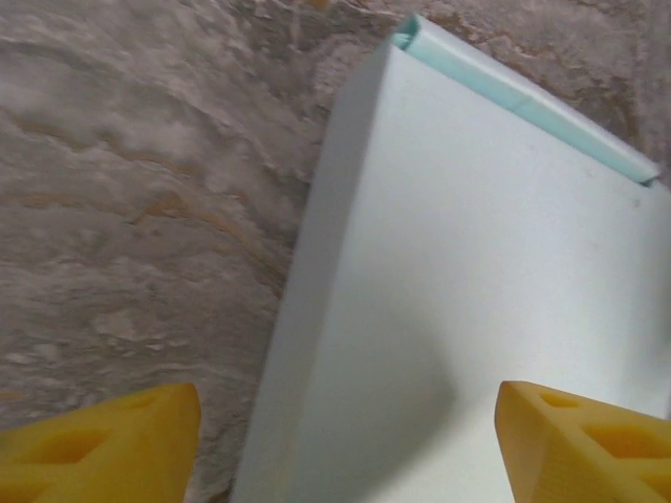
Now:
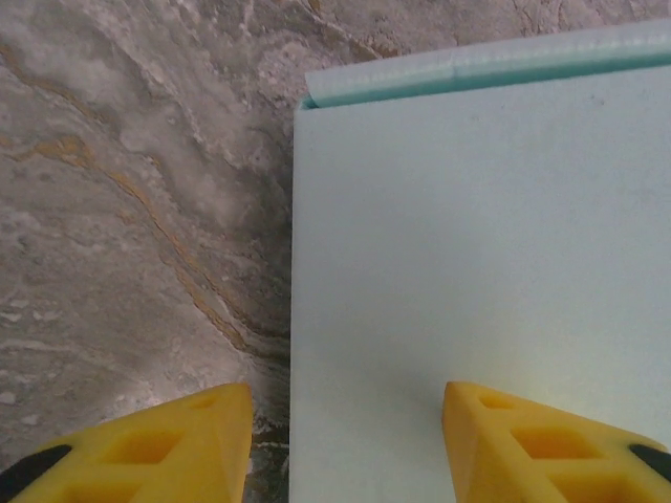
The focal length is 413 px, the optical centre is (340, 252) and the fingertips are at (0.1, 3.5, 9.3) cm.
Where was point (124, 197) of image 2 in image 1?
[218, 234]
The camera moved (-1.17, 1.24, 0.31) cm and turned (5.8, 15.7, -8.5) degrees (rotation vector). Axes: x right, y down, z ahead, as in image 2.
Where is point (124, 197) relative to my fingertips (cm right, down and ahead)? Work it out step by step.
Same point in image 1: (218, 234)
Lens distortion: small
With the camera's turn undone = (218, 234) rotated by (-5.8, -15.7, 8.5) degrees = (83, 247)
Parallax in y = 247 − 197 = 50 px
Pixels from centre = 247 − 252 = -5 px
Depth = (focal length × move down − pixels from centre × move ahead) ÷ parallax = (413 × 1.24 − (-5) × 0.31) ÷ 50 = (512.12 − (-1.55)) ÷ 50 = 513.67 ÷ 50 = 10.3 cm
Right of the camera = (x − centre x) × depth ÷ focal length = (124 − 340) × 10.3 ÷ 413 = -5.4 cm
Down from the camera = (y − centre y) × depth ÷ focal length = (197 − 252) × 10.3 ÷ 413 = -1.4 cm
From the fingertips = (right, down, depth) − fingertips = (-5.4, -1.4, 10.3) − (0.1, 3.5, 9.3) = (-5.5, -4.9, 1.0) cm
Between the fingers? no
